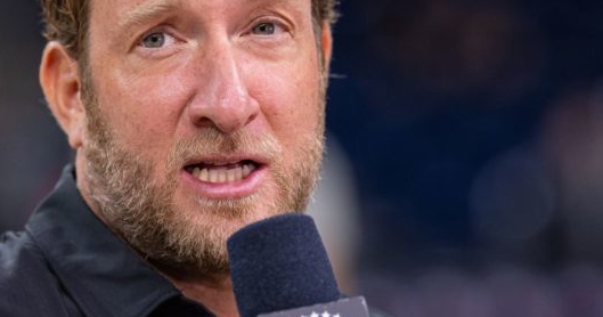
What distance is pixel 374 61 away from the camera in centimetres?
1238

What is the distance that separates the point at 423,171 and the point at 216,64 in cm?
844

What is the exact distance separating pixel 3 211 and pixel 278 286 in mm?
5679

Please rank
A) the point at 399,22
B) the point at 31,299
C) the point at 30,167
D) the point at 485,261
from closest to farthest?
the point at 31,299 < the point at 30,167 < the point at 485,261 < the point at 399,22

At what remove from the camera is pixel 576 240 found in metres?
10.2

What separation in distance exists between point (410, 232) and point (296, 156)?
7698mm

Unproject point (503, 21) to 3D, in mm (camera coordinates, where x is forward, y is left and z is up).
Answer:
(12452, -923, 629)

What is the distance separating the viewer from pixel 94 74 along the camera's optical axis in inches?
133

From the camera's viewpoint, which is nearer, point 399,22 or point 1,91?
point 1,91

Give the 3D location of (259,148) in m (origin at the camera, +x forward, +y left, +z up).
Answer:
(3.20, 0.05, 0.01)

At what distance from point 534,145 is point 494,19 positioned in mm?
1227

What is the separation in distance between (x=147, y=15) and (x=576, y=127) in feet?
25.8

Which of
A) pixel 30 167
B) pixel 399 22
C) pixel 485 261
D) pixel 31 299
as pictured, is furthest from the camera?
pixel 399 22

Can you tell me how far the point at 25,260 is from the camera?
3195 mm

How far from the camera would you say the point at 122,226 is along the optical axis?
334 centimetres

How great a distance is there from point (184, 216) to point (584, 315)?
6.39 metres

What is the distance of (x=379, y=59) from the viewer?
40.7 ft

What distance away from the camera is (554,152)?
11.0 m

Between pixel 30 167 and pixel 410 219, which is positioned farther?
pixel 410 219

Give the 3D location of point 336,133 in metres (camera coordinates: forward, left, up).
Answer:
(11.60, -0.15, 0.10)

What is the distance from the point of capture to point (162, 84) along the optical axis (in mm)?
3197

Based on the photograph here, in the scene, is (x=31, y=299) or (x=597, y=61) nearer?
(x=31, y=299)

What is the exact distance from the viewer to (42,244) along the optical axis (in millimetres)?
3281
